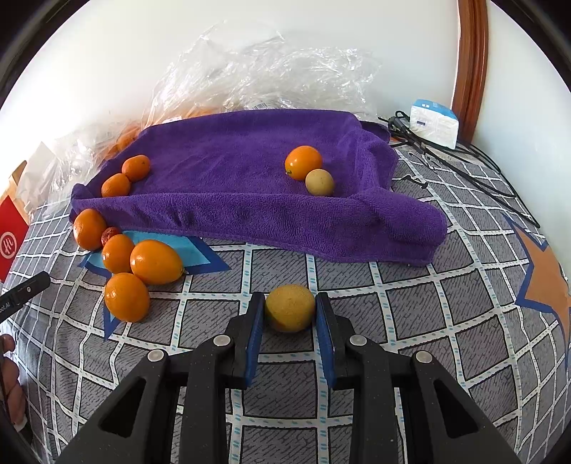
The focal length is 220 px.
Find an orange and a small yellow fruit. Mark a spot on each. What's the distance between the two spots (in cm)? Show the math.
Orange: pixel (127, 300), depth: about 10.6 cm
Small yellow fruit: pixel (290, 305), depth: about 10.3 cm
Difference across the image: about 10.1 cm
Depth difference = 10.6 - 10.3 = 0.3 cm
Distance = sqrt(difference across the image^2 + depth difference^2) = sqrt(10.1^2 + 0.3^2) = 10.1 cm
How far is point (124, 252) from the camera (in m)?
0.135
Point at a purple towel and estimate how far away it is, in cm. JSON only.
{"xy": [217, 181], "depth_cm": 20.8}
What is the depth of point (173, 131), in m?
0.287
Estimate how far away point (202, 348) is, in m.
0.069
